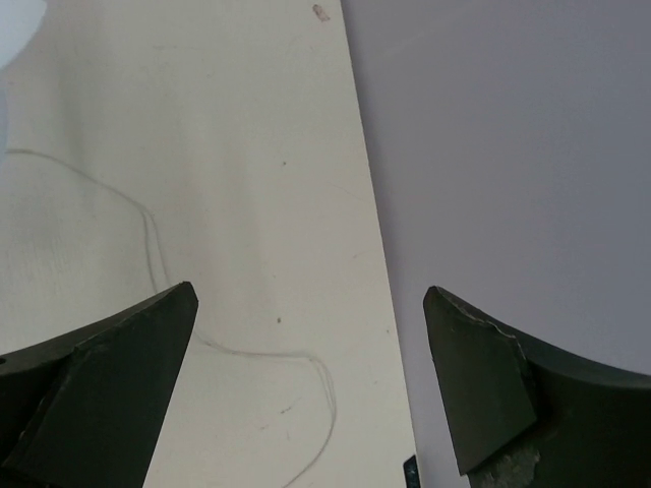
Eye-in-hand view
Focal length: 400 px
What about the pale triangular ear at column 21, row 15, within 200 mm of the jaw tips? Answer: Nope.
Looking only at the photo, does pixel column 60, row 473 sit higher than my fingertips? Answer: Nope.
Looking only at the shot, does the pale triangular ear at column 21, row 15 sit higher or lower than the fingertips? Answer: Higher.
